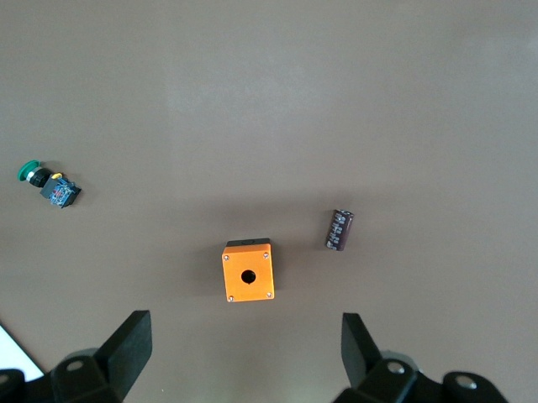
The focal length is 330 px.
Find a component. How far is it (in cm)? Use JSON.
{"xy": [247, 262], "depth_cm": 48.1}
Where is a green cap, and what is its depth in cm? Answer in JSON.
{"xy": [30, 165], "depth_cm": 48.3}
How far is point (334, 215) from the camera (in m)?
0.528
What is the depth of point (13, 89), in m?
0.486
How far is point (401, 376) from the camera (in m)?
0.100
